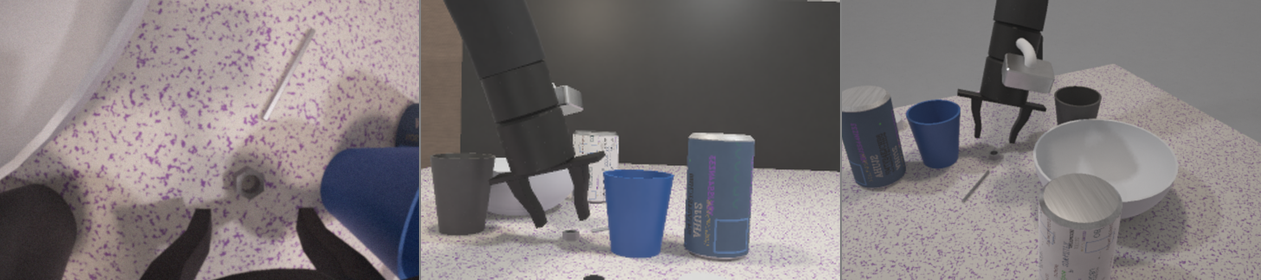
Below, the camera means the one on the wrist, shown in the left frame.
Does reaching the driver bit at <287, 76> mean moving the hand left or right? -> right
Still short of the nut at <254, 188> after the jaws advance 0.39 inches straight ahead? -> Yes
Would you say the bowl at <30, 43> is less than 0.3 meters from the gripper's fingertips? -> Yes
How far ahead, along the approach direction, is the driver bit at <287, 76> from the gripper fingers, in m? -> 0.041
